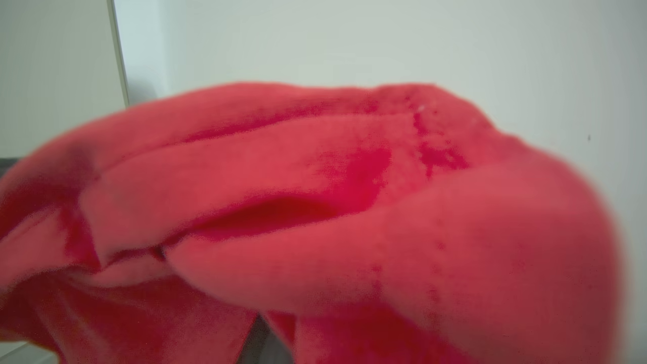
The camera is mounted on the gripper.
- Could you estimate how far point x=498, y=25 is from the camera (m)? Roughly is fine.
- About 0.40 metres from the camera.
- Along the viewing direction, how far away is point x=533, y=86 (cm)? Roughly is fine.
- The depth is 40 centimetres.
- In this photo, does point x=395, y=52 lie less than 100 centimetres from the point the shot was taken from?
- yes
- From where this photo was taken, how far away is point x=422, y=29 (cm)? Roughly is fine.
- Close to 44 centimetres.
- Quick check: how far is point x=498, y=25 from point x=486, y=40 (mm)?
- Somewhere around 28 millimetres.
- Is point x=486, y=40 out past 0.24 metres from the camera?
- yes
